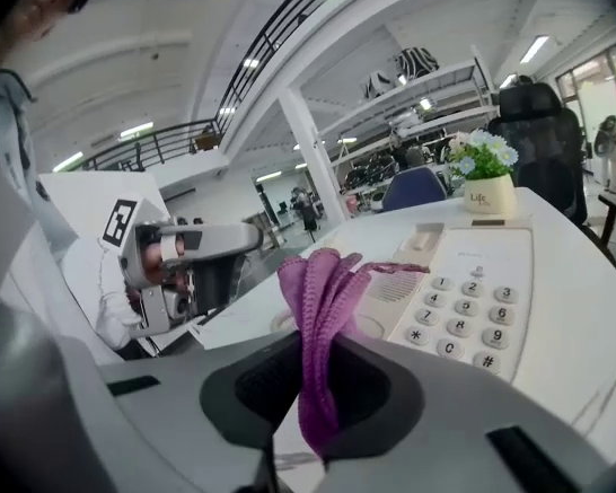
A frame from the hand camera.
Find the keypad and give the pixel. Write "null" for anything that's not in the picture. (472, 311)
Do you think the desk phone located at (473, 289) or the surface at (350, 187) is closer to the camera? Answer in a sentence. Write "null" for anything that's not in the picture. The closer one is the desk phone located at (473, 289).
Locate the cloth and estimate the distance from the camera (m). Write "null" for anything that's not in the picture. (318, 289), 0.10 m
